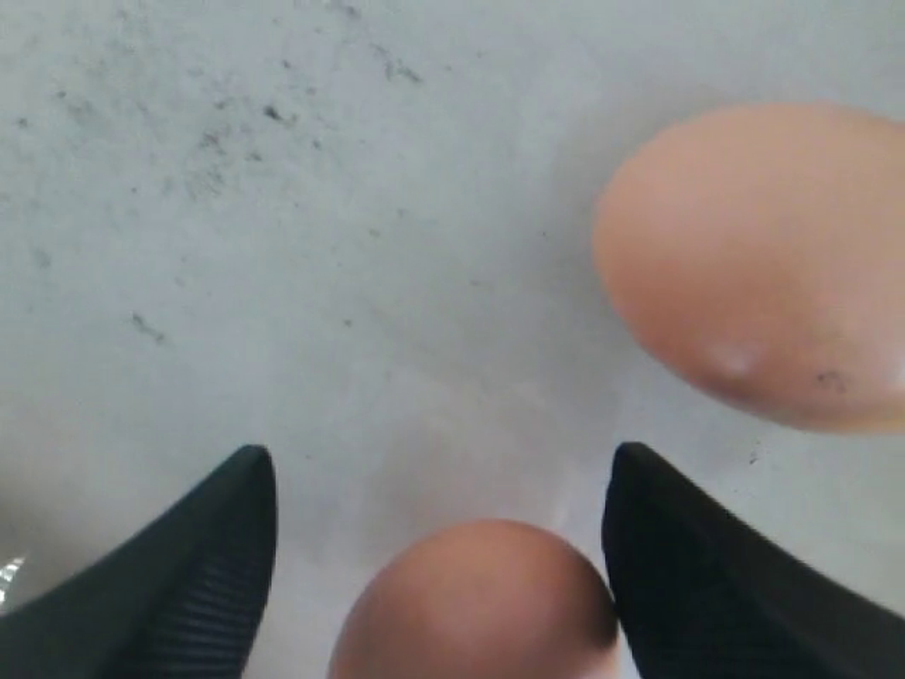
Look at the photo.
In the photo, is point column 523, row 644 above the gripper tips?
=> no
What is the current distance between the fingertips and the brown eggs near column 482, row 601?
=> 24 millimeters
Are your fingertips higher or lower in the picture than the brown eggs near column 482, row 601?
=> higher
